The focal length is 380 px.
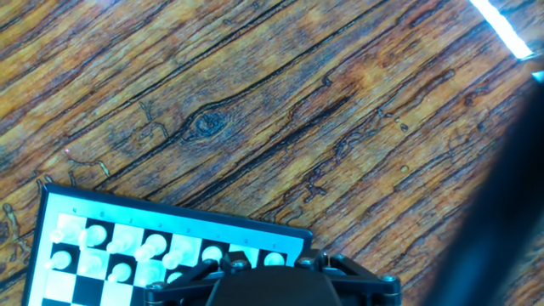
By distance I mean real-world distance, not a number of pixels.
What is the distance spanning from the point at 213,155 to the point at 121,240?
96mm

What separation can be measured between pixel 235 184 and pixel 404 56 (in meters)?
0.173

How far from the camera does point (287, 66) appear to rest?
31.5 cm

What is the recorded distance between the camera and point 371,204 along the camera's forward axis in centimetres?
31.5

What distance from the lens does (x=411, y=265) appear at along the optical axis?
1.031ft

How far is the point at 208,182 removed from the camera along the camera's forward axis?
31.5cm

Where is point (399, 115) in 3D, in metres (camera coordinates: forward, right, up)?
(0.314, 0.102, 0.035)

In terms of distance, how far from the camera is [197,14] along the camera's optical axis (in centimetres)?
31.5

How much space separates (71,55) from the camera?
1.035 feet

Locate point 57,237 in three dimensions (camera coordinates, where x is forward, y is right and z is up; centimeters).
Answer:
(27.7, -15.7, -5.7)

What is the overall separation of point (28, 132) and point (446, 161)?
0.343 m

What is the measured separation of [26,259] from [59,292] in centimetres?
4.5

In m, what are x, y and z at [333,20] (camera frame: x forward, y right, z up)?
(0.314, 0.048, 0.112)

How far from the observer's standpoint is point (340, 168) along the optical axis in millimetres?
315

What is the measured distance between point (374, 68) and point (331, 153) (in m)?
0.077

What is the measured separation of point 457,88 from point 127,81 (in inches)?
10.62

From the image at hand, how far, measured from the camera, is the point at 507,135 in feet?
1.030

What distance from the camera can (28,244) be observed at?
1.035ft
